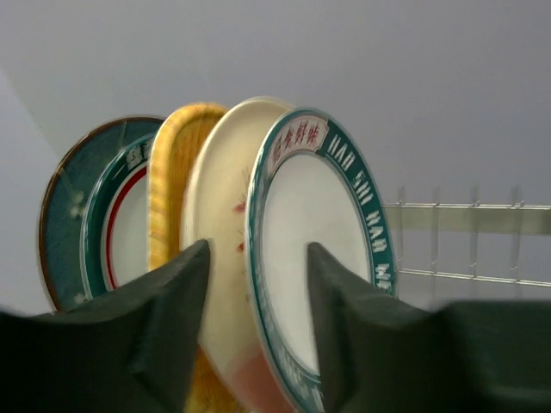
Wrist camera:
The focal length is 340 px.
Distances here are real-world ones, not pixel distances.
straight-line distance point [292, 70] to point [420, 202] - 23.5 cm.
depth of point [328, 193] - 23.3 cm.
lens-to-point [131, 337] distance - 8.4 cm.
nearest to cam (point [127, 316]|point [292, 70]) - Point [127, 316].
point [131, 337] to point [510, 146] straight line - 42.1 cm.
distance camera to point [510, 146] - 36.5 cm.
depth at point [420, 202] - 43.8 cm.
point [399, 101] distance to camera - 38.5 cm.
